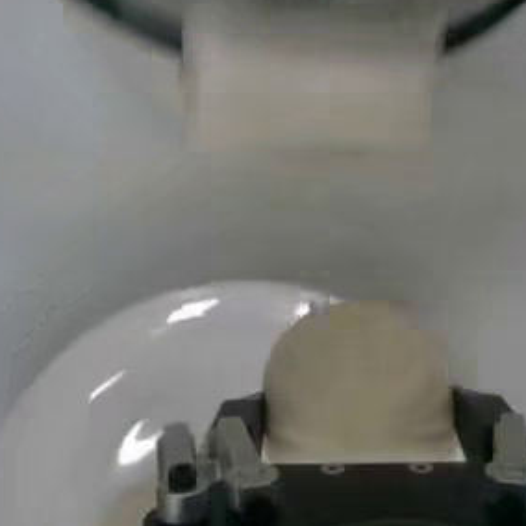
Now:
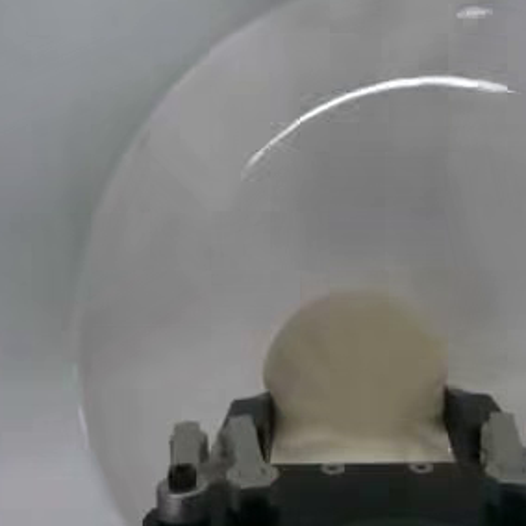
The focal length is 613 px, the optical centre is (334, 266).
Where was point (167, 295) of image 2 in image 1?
[38, 504]
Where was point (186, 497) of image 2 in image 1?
on the gripper
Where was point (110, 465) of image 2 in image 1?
out of view
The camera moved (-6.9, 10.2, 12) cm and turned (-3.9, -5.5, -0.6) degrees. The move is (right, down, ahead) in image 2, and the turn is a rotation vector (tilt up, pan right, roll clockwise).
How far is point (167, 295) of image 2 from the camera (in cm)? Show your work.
In image 1: (38, 504)
Lens distortion: small
Corrected for the turn = (38, 504) rotated by (3.9, 5.5, 0.6) degrees = (111, 446)
Disparity in y = 446 - 295 = 151 px
Pixels from centre = 446 - 266 = 180 px
Depth = (focal length * move down - pixels from centre * move ahead) / disparity = (613 * 10.2 - 180 * 12) / 151 = (6252.6 - 2160) / 151 = 4092.6 / 151 = 27.1 cm
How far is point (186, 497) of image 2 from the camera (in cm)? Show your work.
In image 1: it moves with the camera, so can't triangulate
Depth by eye ≈ 14.6 cm
